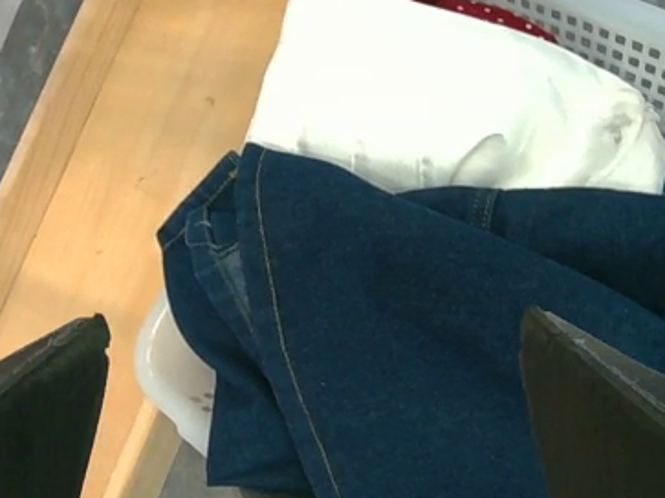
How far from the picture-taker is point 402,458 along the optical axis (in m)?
0.358

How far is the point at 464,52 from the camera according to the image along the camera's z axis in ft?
1.274

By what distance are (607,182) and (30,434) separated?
35.1 cm

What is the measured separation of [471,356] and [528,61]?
17.7cm

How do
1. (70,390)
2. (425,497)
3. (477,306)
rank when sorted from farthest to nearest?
(425,497) → (477,306) → (70,390)

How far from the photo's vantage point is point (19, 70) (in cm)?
71.1

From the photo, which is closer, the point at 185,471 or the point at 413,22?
the point at 413,22

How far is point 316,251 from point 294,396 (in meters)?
0.077

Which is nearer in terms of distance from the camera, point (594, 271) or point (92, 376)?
point (92, 376)

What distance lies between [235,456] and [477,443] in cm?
13.6

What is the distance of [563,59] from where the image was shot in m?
0.416

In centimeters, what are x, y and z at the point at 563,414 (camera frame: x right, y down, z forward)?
(4.0, 2.9, 12.4)

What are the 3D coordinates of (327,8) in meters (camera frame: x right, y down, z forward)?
(-0.003, -0.135, 0.399)

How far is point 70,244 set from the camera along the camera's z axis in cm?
63.3

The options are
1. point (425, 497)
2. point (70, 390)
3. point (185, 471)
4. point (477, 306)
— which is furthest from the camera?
point (185, 471)

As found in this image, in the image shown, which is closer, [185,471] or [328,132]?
[328,132]

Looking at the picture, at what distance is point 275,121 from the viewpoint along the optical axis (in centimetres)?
40.5

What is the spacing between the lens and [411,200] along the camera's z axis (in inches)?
14.61

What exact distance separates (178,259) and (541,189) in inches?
7.84

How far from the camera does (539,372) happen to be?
0.450 feet

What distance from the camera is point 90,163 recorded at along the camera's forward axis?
643 mm

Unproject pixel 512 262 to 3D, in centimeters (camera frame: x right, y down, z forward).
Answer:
(7.8, 0.6, 31.3)

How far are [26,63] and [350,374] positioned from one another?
1.770 ft
